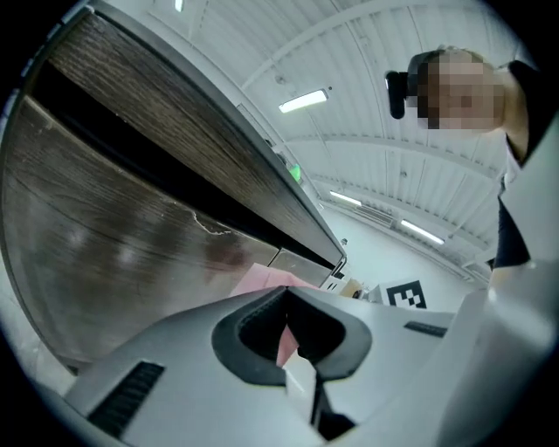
The z-distance from the camera to the cloth at x=263, y=280 is 0.17 metres.
The z-distance from the camera to point x=308, y=187 is 5.14 metres.
The z-distance from the camera to point x=335, y=218 is 5.00 metres.
The z-distance from the camera to point x=325, y=236 is 0.30 metres.
The z-distance from the camera to point x=309, y=252 is 0.30 metres.
The z-distance from the camera to point x=334, y=133 is 2.43 metres.
Point x=175, y=214 lies at roughly 0.10 metres from the camera.
In camera coordinates, point x=392, y=253 has a depth of 3.31 metres.
